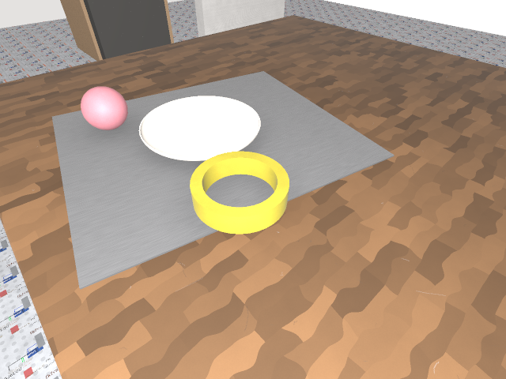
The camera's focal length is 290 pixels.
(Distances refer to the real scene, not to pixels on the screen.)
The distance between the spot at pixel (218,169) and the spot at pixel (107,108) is 17 cm.
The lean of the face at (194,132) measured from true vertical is 90 deg.
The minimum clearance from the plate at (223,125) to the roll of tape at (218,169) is 1 cm.
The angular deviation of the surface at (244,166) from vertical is 0 deg.
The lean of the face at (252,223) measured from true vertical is 0 deg.
